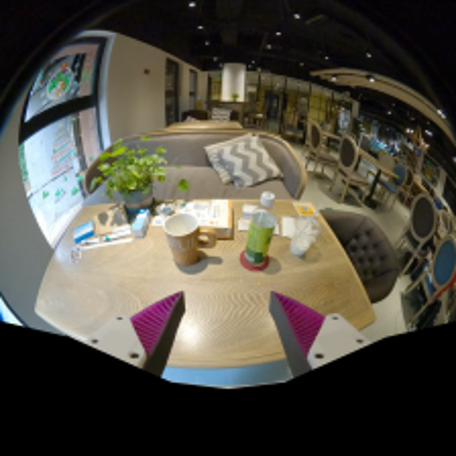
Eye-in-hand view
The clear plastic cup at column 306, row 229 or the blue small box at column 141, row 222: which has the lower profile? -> The blue small box is less tall.
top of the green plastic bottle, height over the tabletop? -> It reaches 0.214 m.
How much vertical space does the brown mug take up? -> Its top is 0.124 m up.
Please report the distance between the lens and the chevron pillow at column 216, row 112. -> 3.311 m.
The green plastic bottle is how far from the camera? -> About 0.402 m from the camera.
